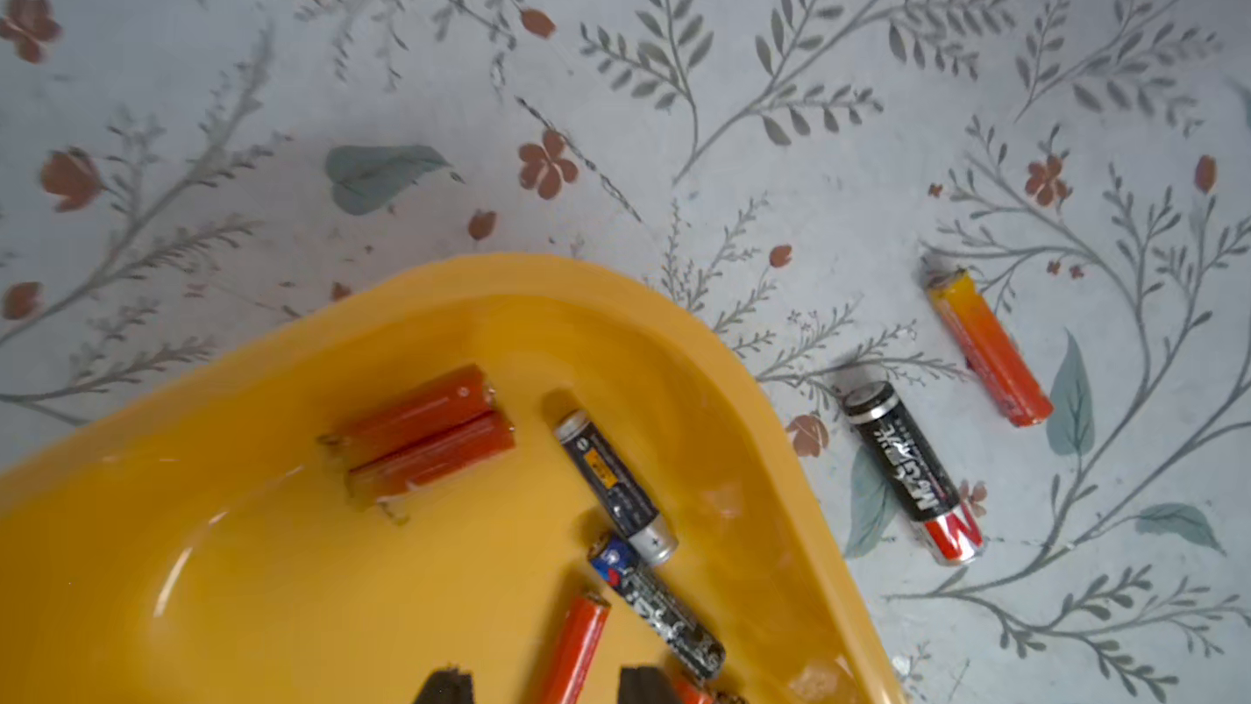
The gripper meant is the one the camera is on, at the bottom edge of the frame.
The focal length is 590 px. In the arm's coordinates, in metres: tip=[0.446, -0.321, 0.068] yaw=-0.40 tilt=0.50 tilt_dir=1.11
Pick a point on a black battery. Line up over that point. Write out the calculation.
Black battery: at (615, 559)
Going straight down, the gripper lands at: (555, 583)
Error right in the picture ≈ 0.015 m
Error up in the picture ≈ 0.006 m
Picture right, in the arm's axes = (cos(yaw), sin(yaw)) = (cos(-0.40), sin(-0.40)) = (0.921, -0.389)
Picture up, in the arm's axes = (-sin(yaw), cos(yaw)) = (0.389, 0.921)
Move = error right · picture right + error up · picture up = 0.015 · (0.921, -0.389) + 0.006 · (0.389, 0.921) = (0.016, 0.000) m
Goal = tip + move = (0.446, -0.321) + (0.016, 0.000) = (0.462, -0.321) m
Length of the move = √(0.016² + 0.000²) = 0.016 m
Lined up before moving (within 0.02 m)? 0.016 < 0.02, so yes
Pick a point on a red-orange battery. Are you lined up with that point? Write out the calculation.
Red-orange battery: at (481, 439)
Going straight down, the gripper lands at: (555, 583)
Error right in the picture ≈ -0.019 m
Error up in the picture ≈ 0.034 m
Picture right, in the arm's axes = (cos(yaw), sin(yaw)) = (cos(-0.40), sin(-0.40)) = (0.921, -0.389)
Picture up, in the arm's axes = (-sin(yaw), cos(yaw)) = (0.389, 0.921)
Move = error right · picture right + error up · picture up = -0.019 · (0.921, -0.389) + 0.034 · (0.389, 0.921) = (-0.004, 0.039) m
Goal = tip + move = (0.446, -0.321) + (-0.004, 0.039) = (0.442, -0.282) m
Length of the move = √((-0.004)² + 0.039²) = 0.039 m
Lined up (within 0.02 m)? 0.039 ≥ 0.02, so no
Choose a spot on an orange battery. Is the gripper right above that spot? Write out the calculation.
Orange battery: at (996, 362)
Going straight down, the gripper lands at: (555, 583)
Error right in the picture ≈ 0.117 m
Error up in the picture ≈ 0.053 m
Picture right, in the arm's axes = (cos(yaw), sin(yaw)) = (cos(-0.40), sin(-0.40)) = (0.921, -0.389)
Picture up, in the arm's axes = (-sin(yaw), cos(yaw)) = (0.389, 0.921)
Move = error right · picture right + error up · picture up = 0.117 · (0.921, -0.389) + 0.053 · (0.389, 0.921) = (0.128, 0.003) m
Goal = tip + move = (0.446, -0.321) + (0.128, 0.003) = (0.574, -0.318) m
Length of the move = √(0.128² + 0.003²) = 0.128 m
Lined up (within 0.02 m)? 0.128 ≥ 0.02, so no
